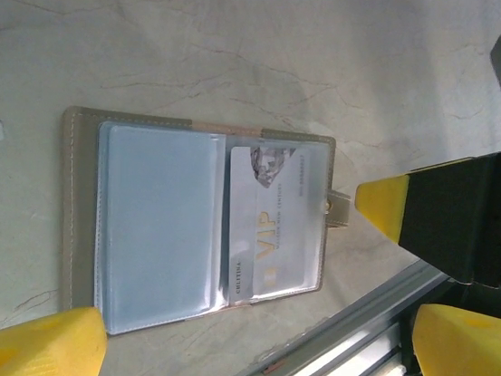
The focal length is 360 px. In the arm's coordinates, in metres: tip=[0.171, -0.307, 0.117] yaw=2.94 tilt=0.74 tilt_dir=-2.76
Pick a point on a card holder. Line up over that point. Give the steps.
Card holder: pixel (149, 245)
Going straight down, the gripper lands at: (139, 255)
Gap right in the picture ≈ 0.004 m
Gap up in the picture ≈ 0.004 m
Picture right, in the arm's axes = (cos(yaw), sin(yaw)) = (cos(2.94), sin(2.94)) = (-0.980, 0.200)
Picture up, in the arm's axes = (-sin(yaw), cos(yaw)) = (-0.200, -0.980)
Move = gap right × picture right + gap up × picture up = 0.004 × (-0.980, 0.200) + 0.004 × (-0.200, -0.980) = (-0.005, -0.003) m
Goal = tip + move = (0.171, -0.307) + (-0.005, -0.003) = (0.166, -0.310) m
Distance to move = √((-0.005)² + (-0.003)²) = 0.006 m
Lined up already (within 0.02 m)? 0.006 < 0.02, so yes
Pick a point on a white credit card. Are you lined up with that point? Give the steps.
White credit card: pixel (270, 202)
Going straight down, the gripper lands at: (139, 255)
Gap right in the picture ≈ 0.074 m
Gap up in the picture ≈ 0.020 m
Picture right, in the arm's axes = (cos(yaw), sin(yaw)) = (cos(2.94), sin(2.94)) = (-0.980, 0.200)
Picture up, in the arm's axes = (-sin(yaw), cos(yaw)) = (-0.200, -0.980)
Move = gap right × picture right + gap up × picture up = 0.074 × (-0.980, 0.200) + 0.020 × (-0.200, -0.980) = (-0.077, -0.005) m
Goal = tip + move = (0.171, -0.307) + (-0.077, -0.005) = (0.094, -0.312) m
Distance to move = √((-0.077)² + (-0.005)²) = 0.077 m
Lined up (within 0.02 m)? 0.077 ≥ 0.02, so no
